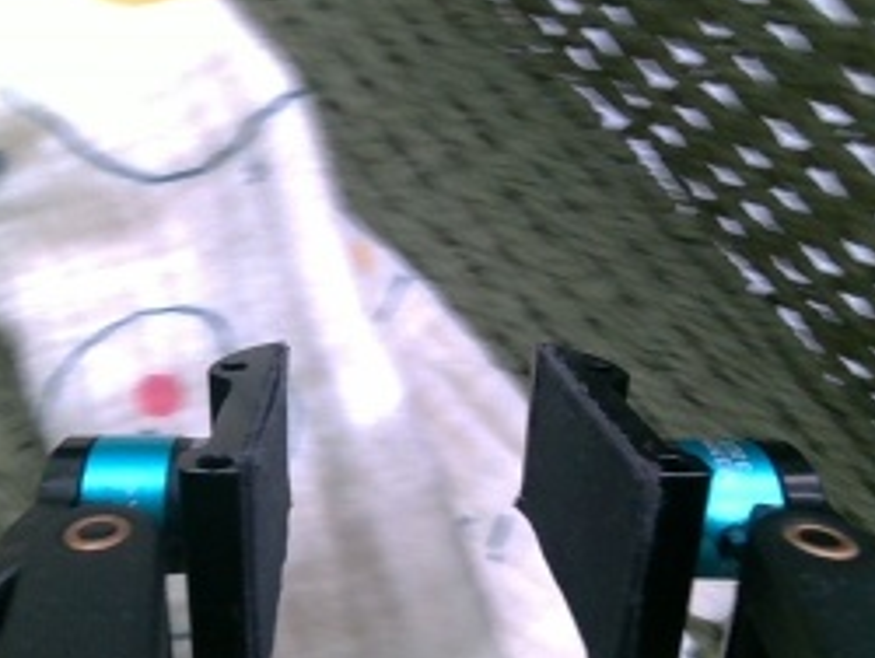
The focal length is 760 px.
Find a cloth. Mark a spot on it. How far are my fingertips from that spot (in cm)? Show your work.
Where the fingertips would meet: at (401, 421), depth ≈ 11.4 cm
Cloth: at (75, 89), depth ≈ 16.9 cm
Ahead = object depth - fingertip depth = 16.9 - 11.4 = 5.5 cm
Right of the fingertips ≈ -6.8 cm
Down from the fingertips ≈ -7.1 cm
Straight-line distance = √(ahead² + right² + down²) = √(5.5² + (-6.8)² + (-7.1)²) = 11.3 cm
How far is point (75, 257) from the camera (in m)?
0.164
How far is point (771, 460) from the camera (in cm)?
7.8
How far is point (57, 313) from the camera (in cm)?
16.1
